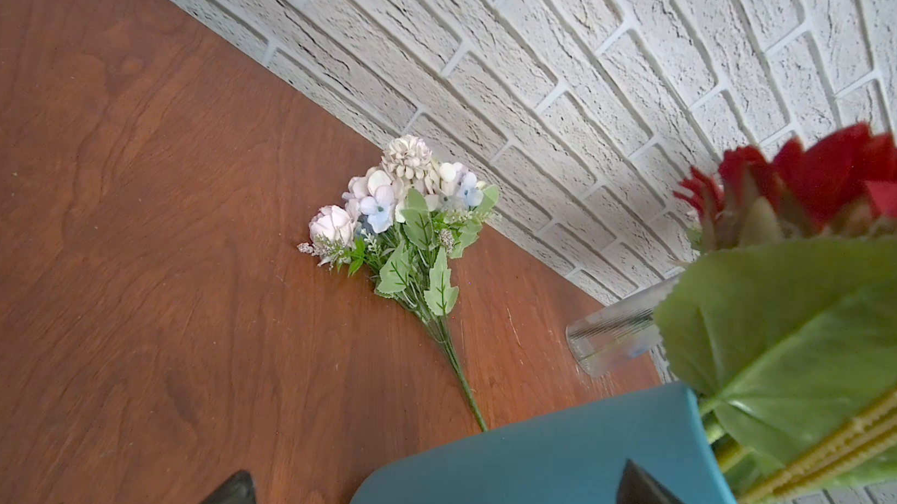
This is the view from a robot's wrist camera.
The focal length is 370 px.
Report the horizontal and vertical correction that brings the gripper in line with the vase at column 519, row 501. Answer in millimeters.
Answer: Right by 33 mm, then down by 59 mm
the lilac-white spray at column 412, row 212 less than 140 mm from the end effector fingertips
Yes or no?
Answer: No
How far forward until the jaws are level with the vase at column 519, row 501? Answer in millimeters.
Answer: 33 mm
